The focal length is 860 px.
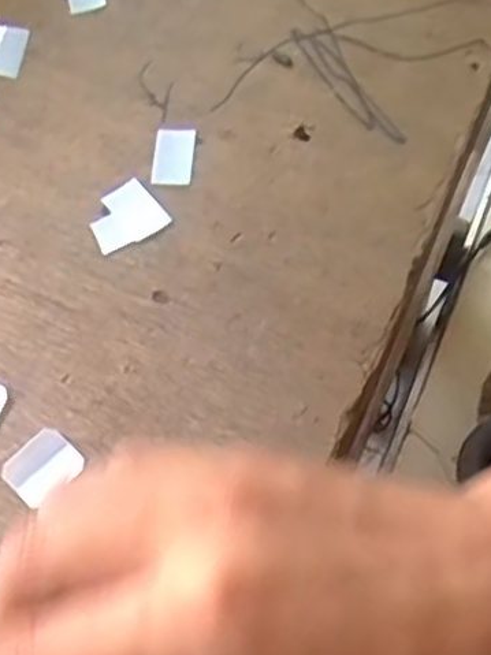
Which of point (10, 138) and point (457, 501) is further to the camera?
point (10, 138)

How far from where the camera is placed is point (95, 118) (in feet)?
1.158

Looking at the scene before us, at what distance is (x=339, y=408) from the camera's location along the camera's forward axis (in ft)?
0.986

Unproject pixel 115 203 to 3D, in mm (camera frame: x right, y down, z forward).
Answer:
(-50, -48, 337)

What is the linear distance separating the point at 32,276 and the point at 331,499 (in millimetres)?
169

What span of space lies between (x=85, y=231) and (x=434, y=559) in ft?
0.629

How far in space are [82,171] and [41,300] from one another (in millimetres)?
56

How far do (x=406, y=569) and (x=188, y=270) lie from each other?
0.160m

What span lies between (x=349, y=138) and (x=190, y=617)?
21.9 cm

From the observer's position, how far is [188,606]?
0.180m

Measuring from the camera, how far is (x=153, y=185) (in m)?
0.340

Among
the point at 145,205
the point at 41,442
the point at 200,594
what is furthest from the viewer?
the point at 145,205

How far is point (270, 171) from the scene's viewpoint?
0.338 metres

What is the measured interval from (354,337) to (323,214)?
5.2 cm

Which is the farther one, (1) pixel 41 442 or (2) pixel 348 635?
(1) pixel 41 442

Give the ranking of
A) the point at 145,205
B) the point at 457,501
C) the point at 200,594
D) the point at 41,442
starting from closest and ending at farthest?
the point at 200,594 → the point at 457,501 → the point at 41,442 → the point at 145,205

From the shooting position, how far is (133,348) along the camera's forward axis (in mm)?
316

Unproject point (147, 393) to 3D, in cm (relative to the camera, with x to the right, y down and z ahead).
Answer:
(-3.5, 2.3, 30.9)

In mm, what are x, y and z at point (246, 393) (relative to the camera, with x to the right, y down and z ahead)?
(1, 23, 305)

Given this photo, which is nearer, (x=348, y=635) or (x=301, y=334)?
(x=348, y=635)

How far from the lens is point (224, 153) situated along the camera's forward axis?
1.122ft

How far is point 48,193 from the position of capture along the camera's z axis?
1.124 feet

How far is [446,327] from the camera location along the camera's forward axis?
0.842 m
